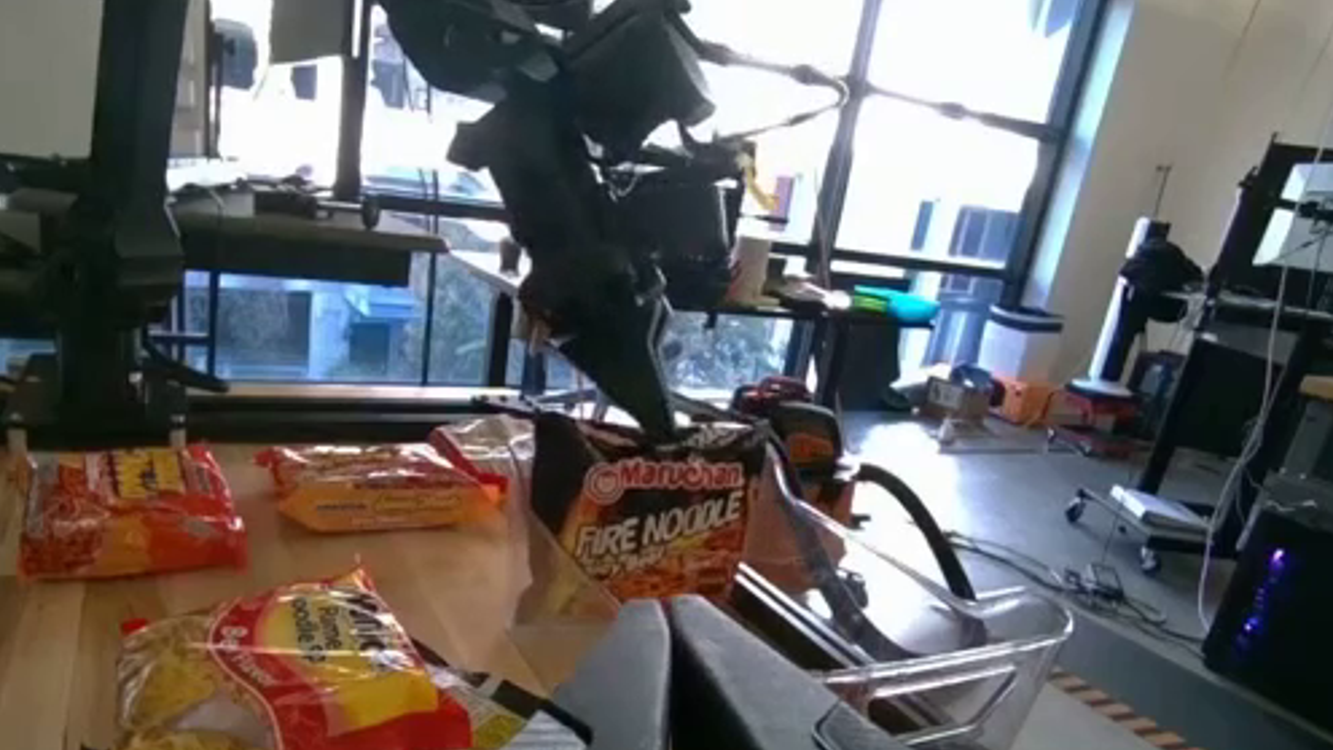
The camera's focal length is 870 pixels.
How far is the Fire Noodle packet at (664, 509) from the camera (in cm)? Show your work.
Physical size ≈ 12.3 cm
Edge pixels: (532, 503), (745, 514)
Size in the image = sqrt((745 - 532)^2 + (514 - 503)^2) = 213 px
Distance from the camera = focal length * physical size / size in the image = 870 * 12.3 / 213 = 50.2 cm
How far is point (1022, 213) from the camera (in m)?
4.90
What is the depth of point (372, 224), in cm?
105.2
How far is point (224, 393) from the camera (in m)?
0.74
